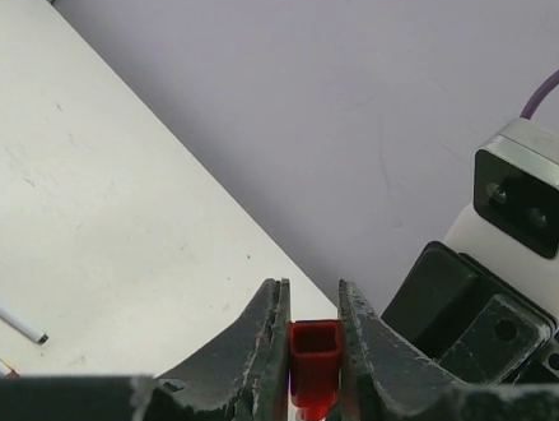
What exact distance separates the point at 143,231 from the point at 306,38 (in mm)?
359

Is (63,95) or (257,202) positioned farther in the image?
(257,202)

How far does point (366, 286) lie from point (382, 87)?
0.32m

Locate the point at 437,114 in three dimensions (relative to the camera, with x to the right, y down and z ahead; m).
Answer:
(0.222, -0.135, 0.692)

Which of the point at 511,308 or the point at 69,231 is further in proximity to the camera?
the point at 69,231

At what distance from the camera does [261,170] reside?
2.675 ft

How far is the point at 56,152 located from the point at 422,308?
1.745ft

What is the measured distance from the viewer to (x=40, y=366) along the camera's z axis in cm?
42.6

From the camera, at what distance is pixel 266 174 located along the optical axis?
81.3 centimetres

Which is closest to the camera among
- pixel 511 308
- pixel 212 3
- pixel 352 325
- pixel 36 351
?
pixel 352 325

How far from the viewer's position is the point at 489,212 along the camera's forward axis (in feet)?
0.64

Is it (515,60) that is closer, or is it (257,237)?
(515,60)

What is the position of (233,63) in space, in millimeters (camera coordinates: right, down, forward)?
(-69, -225, 781)

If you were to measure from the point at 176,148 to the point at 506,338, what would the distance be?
26.59 inches

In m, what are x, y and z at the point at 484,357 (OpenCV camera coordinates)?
(0.073, 0.052, 0.171)

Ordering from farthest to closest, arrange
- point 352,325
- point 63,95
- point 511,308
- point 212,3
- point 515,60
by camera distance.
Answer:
point 212,3, point 63,95, point 515,60, point 511,308, point 352,325

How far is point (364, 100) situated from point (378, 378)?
26.92 inches

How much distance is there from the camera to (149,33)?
81.8 cm

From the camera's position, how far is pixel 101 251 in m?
0.55

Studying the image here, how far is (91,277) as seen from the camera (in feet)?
1.71

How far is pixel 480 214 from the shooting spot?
0.20 metres

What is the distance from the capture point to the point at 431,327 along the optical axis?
186 mm

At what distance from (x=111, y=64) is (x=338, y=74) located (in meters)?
0.39
